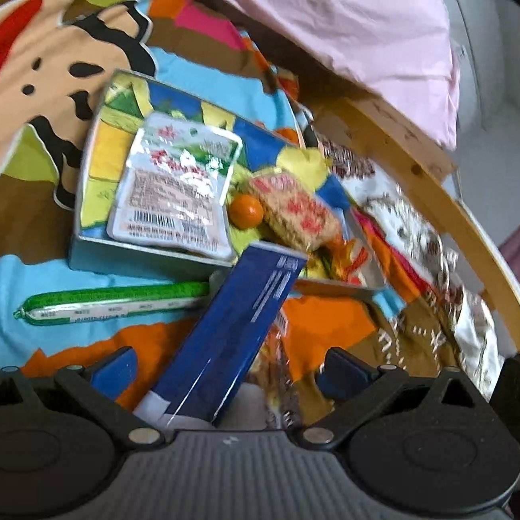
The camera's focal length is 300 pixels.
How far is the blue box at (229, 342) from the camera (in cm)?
16.1
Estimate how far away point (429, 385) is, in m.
0.073
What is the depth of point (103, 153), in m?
0.225
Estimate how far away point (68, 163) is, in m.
0.203
